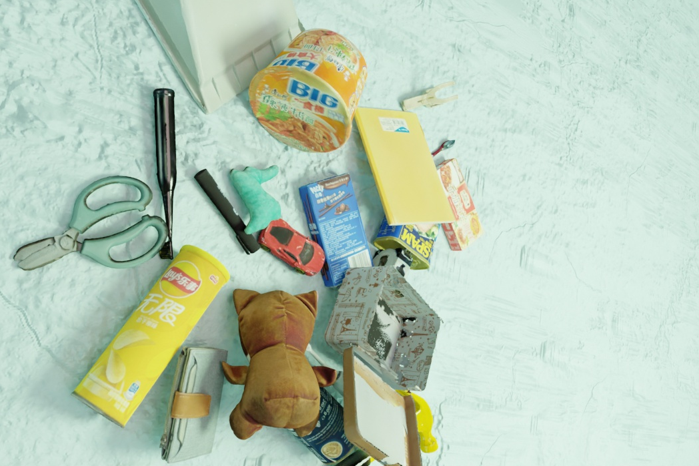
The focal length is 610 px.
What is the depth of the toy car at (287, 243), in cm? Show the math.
Edges: (262, 229), (320, 270)
Actual span ≈ 10.1 cm
Span in pixels = √((320 − 262)² + (270 − 229)²) = 71 px
Depth = focal length × actual span ÷ span in pixels = 610 × 10.1 ÷ 71 = 86.8 cm
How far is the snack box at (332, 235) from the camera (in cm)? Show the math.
Edges: (311, 182), (339, 285)
Actual span ≈ 16.1 cm
Span in pixels = √((339 − 311)² + (285 − 182)²) = 107 px
Depth = focal length × actual span ÷ span in pixels = 610 × 16.1 ÷ 107 = 91.8 cm
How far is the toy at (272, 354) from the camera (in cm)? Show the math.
Edges: (243, 289), (243, 439)
Actual span ≈ 19.3 cm
Span in pixels = 439 − 289 = 150 px
Depth = focal length × actual span ÷ span in pixels = 610 × 19.3 ÷ 150 = 78.5 cm
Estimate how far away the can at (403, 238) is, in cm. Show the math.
Edges: (374, 239), (432, 250)
Actual span ≈ 9.7 cm
Span in pixels = √((432 − 374)² + (250 − 239)²) = 59 px
Depth = focal length × actual span ÷ span in pixels = 610 × 9.7 ÷ 59 = 100.3 cm
